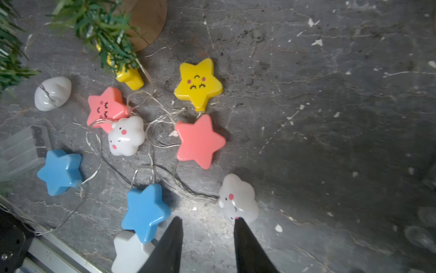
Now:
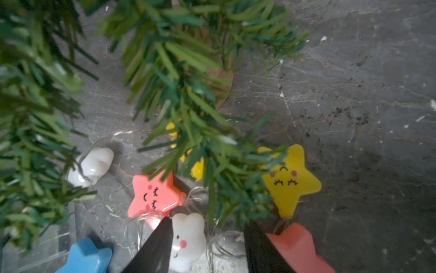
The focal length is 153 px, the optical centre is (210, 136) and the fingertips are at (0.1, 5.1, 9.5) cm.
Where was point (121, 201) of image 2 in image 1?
[83, 120]
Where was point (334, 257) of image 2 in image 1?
[231, 136]
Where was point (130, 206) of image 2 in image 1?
[88, 118]
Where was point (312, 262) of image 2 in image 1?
[211, 137]
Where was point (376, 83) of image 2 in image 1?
[275, 7]
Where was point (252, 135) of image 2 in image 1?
[181, 58]
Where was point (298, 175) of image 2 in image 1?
[206, 80]
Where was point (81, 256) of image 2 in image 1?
[55, 158]
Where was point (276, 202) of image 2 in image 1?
[192, 102]
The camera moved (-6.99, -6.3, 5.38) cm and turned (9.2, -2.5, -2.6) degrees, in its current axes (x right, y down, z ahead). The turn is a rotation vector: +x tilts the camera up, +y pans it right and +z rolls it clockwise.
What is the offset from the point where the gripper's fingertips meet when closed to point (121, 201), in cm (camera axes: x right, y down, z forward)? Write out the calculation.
In image 1: (83, 120)
Lens distortion: small, but non-square pixels can throw off triangulation
Estimated depth ≈ 17.5 cm
Right of the camera ≈ -10.2 cm
Down from the camera ≈ 6.9 cm
Offset = (right, down, depth) − fingertips = (-10.2, 6.9, 17.5) − (0.1, 5.1, 9.5) = (-10.3, 1.8, 8.0) cm
Is that point where the fingertips would close? no
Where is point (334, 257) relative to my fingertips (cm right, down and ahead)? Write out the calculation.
In image 1: (231, 136)
Lens distortion: small
Corrected for the turn = (231, 136) rotated by (-9.2, 2.5, 2.6) degrees = (238, 162)
Disparity in x = 238 − 334 = -96 px
Pixels from centre = 238 − 210 = 28 px
Depth = (focal length × move right − pixels from centre × move ahead) / disparity = (153 × (-6.99) − 28 × 5.38) / (-96) = (-1069.47 − 150.64) / (-96) = -1220.11 / (-96) = 12.7 cm
Right of the camera ≈ 10.4 cm
Down from the camera ≈ 9.3 cm
Offset = (right, down, depth) − fingertips = (10.4, 9.3, 12.7) − (0.1, 5.1, 9.5) = (10.3, 4.2, 3.2) cm
Is that point where the fingertips would close? no
